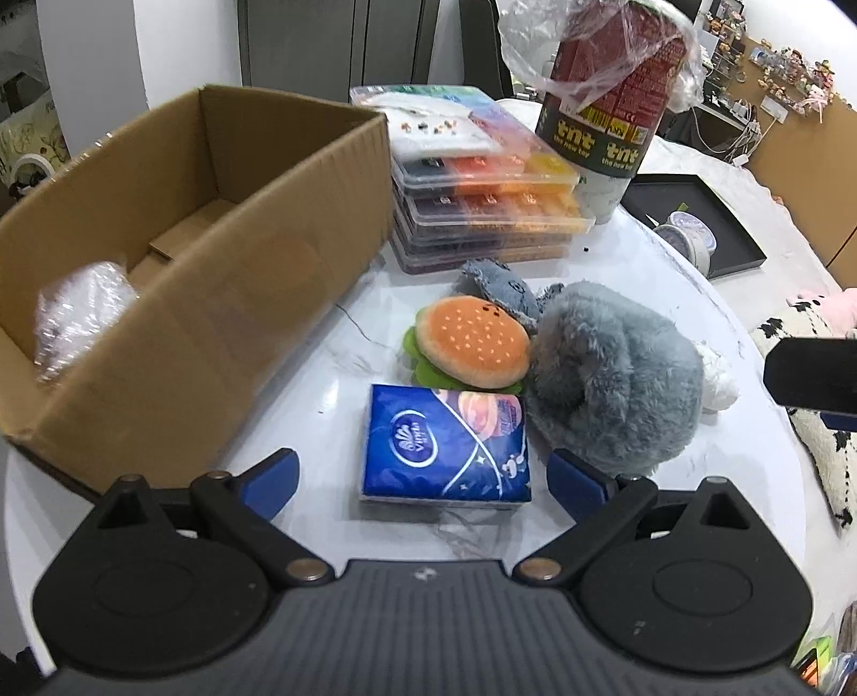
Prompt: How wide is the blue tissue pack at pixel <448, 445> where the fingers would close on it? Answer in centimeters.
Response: about 7.1 cm

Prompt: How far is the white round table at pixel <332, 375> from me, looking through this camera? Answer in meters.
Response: about 0.202 m

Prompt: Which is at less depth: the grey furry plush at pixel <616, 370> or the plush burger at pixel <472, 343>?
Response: the grey furry plush

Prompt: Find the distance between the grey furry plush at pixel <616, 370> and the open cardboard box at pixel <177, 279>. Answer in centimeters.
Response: about 15.4 cm

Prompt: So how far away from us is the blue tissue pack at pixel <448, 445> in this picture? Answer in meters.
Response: about 0.164 m

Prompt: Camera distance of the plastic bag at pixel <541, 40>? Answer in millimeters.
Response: about 204 mm

